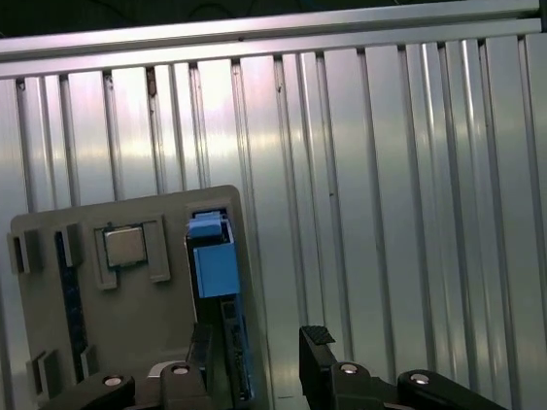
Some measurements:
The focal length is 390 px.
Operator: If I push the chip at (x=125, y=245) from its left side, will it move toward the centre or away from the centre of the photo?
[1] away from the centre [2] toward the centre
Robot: [2]
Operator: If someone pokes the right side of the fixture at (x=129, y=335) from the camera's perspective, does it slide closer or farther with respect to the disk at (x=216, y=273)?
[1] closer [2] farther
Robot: [2]
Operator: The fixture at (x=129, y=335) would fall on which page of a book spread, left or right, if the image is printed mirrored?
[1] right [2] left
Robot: [1]
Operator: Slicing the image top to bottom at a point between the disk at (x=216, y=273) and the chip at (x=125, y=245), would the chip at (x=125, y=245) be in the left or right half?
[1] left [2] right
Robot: [1]
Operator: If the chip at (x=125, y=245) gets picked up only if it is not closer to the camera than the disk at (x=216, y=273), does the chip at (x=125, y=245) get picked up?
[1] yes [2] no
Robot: [1]
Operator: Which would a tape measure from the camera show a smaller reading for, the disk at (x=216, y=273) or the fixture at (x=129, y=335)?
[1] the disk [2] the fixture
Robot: [1]
